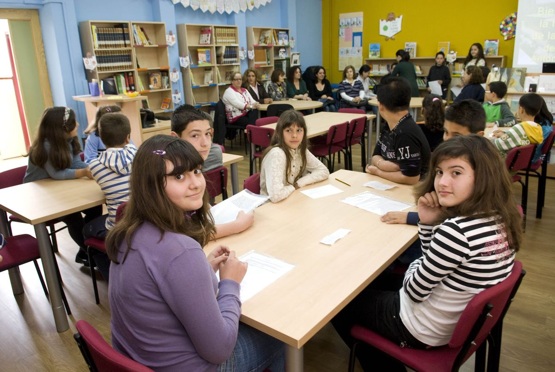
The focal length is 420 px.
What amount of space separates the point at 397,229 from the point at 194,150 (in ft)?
3.43

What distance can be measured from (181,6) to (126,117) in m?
4.72

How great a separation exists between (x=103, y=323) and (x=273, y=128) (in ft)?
9.12

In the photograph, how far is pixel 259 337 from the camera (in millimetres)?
1418

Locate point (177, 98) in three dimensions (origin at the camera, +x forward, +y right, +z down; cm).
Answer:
(677, -160, -140)

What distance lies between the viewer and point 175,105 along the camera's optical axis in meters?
6.76

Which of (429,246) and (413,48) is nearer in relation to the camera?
(429,246)

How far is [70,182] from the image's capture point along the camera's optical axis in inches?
113

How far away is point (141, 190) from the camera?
3.80ft

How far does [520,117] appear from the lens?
12.5 feet

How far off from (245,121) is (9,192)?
4231 mm

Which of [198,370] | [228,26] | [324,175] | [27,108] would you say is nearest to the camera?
[198,370]

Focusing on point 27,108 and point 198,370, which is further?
point 27,108

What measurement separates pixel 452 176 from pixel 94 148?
3073mm

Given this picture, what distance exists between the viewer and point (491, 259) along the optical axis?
1285 millimetres

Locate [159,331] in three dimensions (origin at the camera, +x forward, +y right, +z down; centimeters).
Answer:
(112, -31, 38)

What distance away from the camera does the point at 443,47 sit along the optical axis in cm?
818

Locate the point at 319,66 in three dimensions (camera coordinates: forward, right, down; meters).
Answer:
(8.28, 0.83, -2.33)

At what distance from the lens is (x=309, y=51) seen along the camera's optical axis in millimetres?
9570

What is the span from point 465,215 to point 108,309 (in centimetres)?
224

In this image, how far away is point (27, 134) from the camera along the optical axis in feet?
20.8

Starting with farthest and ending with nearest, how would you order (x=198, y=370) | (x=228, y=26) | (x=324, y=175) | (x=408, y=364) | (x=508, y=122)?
(x=228, y=26) → (x=508, y=122) → (x=324, y=175) → (x=408, y=364) → (x=198, y=370)

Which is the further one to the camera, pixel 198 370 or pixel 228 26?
pixel 228 26
